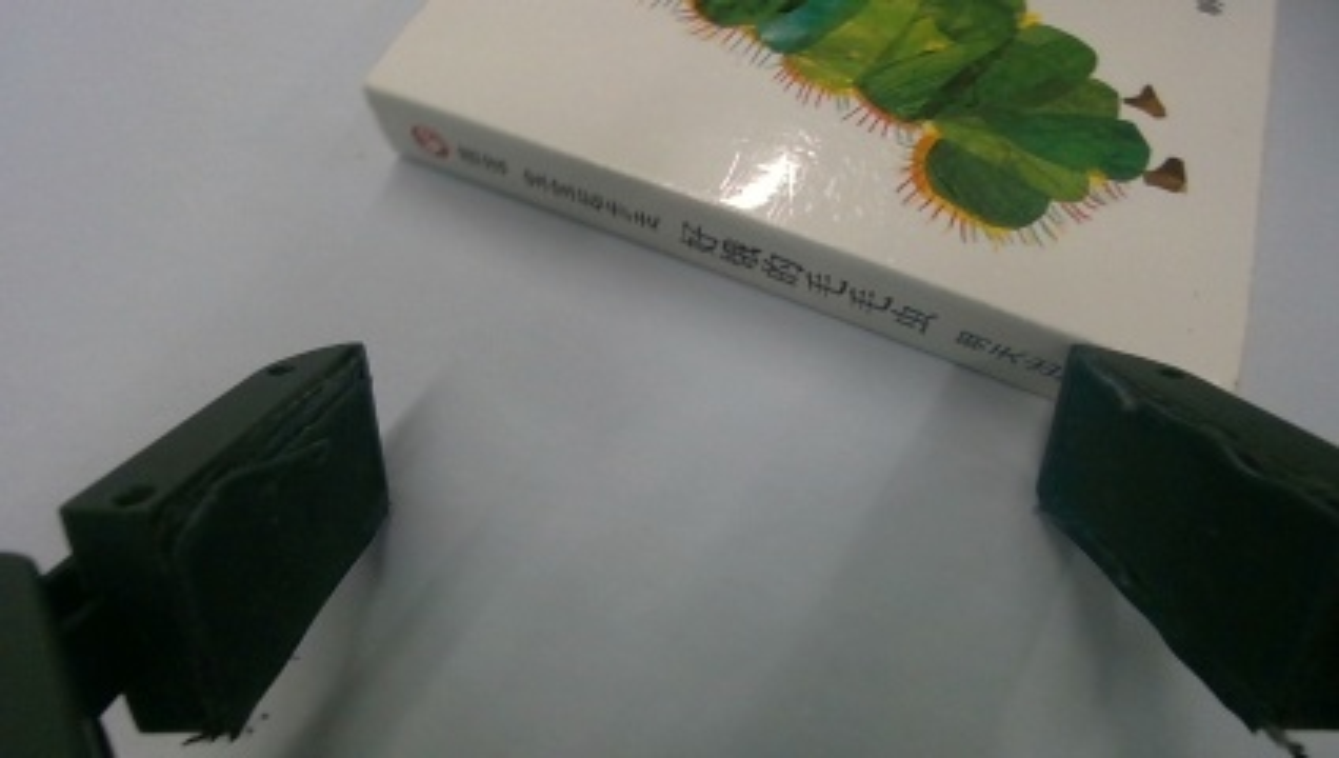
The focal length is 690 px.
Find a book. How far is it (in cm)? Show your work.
Position in the image: (885, 156)
Endpoints: (519, 198), (1258, 198)
Apparent size = 1258 − 519 = 739 px
Real size ≈ 11.0 cm
Distance from the camera = focal length × real size ÷ apparent size = 690 × 11.0 ÷ 739 = 10.3 cm
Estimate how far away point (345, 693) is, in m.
0.085
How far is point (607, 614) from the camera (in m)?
0.089
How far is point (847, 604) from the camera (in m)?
0.090
